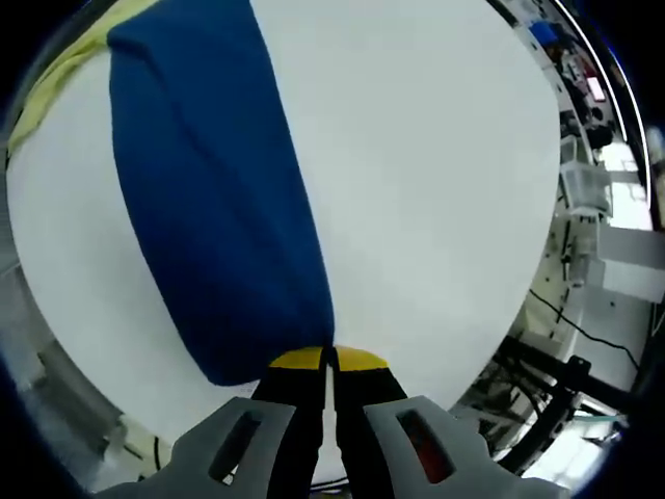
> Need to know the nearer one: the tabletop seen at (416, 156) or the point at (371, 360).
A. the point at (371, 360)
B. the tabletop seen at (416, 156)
A
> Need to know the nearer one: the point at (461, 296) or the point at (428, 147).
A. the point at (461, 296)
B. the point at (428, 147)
B
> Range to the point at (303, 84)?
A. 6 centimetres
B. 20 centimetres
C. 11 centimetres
C
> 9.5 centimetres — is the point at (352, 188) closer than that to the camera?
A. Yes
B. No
B
